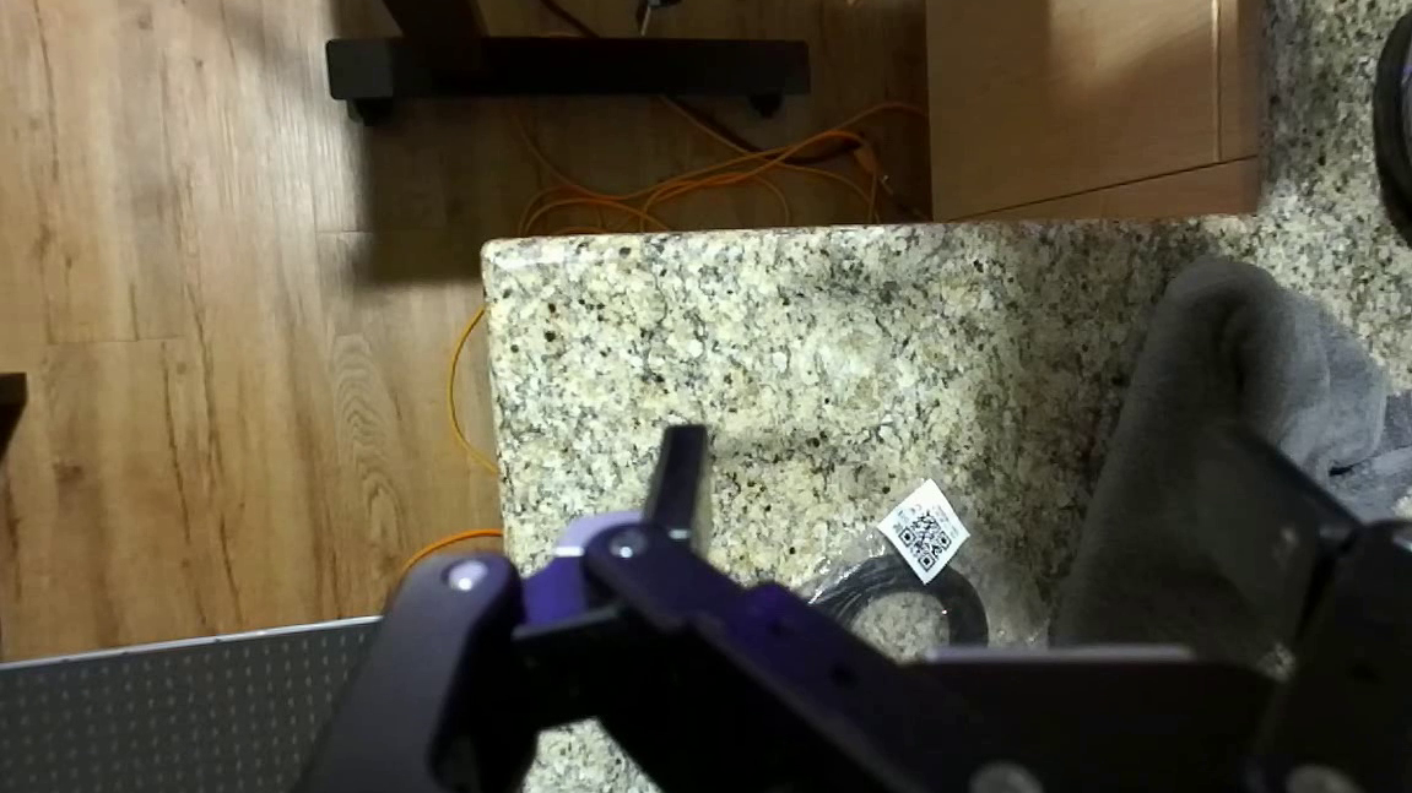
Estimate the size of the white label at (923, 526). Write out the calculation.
Real size ≈ 4.9 cm
Edges: (903, 502), (950, 559)
Apparent size = sqrt((950 - 903)^2 + (559 - 502)^2) = 74 px
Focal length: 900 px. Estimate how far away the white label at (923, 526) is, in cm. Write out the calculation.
Depth = focal length * real size / apparent size = 900 * 4.9 / 74 = 59.6 cm
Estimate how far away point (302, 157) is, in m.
1.27
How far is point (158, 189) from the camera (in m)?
1.23
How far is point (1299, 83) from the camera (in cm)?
66.1
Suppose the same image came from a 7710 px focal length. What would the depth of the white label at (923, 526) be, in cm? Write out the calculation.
Depth = focal length * real size / apparent size = 7710 * 4.9 / 74 = 510.5 cm
